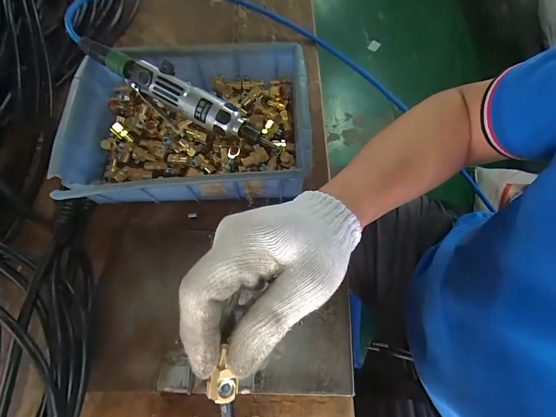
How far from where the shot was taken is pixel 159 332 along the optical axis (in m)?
0.334

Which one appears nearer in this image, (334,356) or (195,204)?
(334,356)

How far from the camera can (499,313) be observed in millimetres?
250

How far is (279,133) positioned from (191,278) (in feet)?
0.847

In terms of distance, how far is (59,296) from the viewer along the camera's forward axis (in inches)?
12.84

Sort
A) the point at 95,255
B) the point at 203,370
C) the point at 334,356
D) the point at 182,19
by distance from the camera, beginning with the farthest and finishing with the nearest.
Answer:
the point at 182,19
the point at 95,255
the point at 334,356
the point at 203,370

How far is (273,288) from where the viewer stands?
0.593 feet

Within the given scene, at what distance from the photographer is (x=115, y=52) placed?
378mm

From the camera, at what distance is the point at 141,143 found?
424 millimetres

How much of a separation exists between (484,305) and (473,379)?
0.231 ft

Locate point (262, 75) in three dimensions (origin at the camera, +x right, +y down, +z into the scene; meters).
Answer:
(-0.023, -0.199, 0.442)

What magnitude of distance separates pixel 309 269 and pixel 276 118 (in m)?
0.255

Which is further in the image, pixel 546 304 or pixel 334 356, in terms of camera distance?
pixel 334 356

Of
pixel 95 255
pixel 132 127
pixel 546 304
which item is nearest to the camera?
pixel 546 304

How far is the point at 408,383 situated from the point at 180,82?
509mm

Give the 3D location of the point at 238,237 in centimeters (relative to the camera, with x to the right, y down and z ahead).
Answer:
(-2.3, 1.7, 17.3)

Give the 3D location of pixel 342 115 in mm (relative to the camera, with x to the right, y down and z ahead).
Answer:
(300, -433, 1373)

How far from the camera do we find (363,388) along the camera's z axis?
422 mm

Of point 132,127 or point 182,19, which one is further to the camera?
point 182,19

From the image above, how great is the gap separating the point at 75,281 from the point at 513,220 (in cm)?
45.7

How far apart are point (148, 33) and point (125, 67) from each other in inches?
8.11

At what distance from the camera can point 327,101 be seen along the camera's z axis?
1363 mm

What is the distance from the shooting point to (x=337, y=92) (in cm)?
136.2
